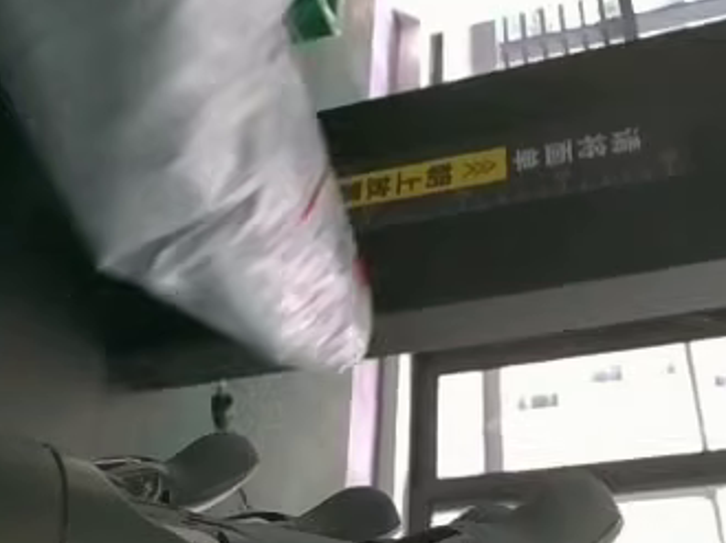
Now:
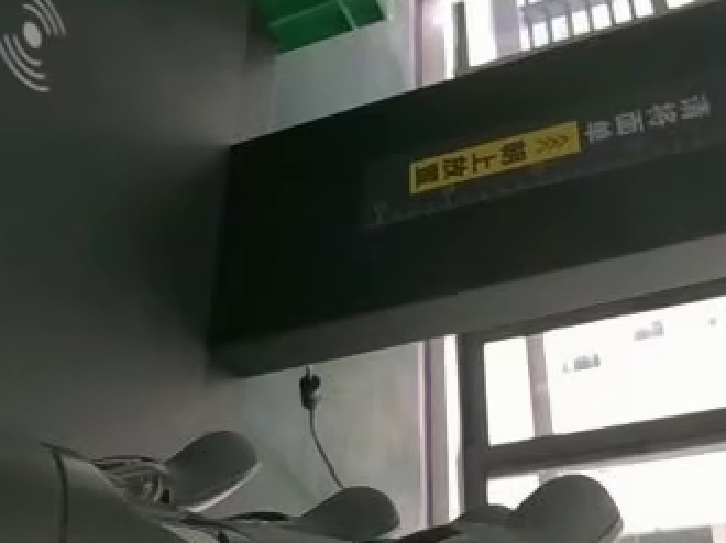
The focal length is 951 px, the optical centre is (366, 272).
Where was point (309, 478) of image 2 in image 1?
hidden
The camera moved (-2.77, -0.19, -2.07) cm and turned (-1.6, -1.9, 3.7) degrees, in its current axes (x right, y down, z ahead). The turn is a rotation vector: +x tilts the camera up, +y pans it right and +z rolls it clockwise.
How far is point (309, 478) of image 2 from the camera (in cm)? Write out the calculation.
Same point in image 1: hidden, so can't triangulate
Estimated depth ≈ 61.9 cm
